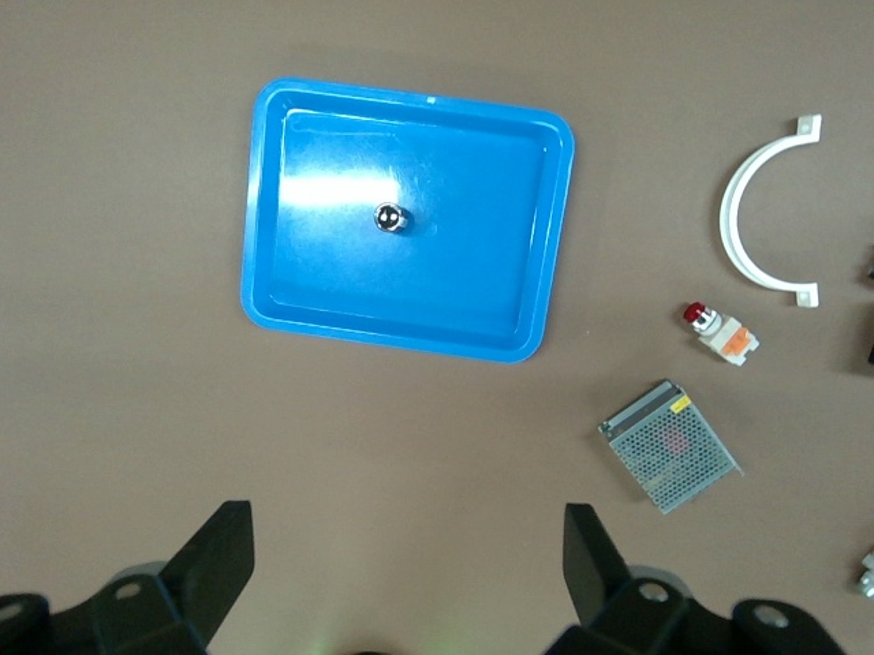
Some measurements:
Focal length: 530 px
Input: how wide would u say the blue tray at (474, 173) is
Roughly is fine.
Output: 33 centimeters or so.
Input: To pick up the perforated metal box at (660, 435), how wide is it across? Roughly is fine.
Output: It measures about 10 centimeters.
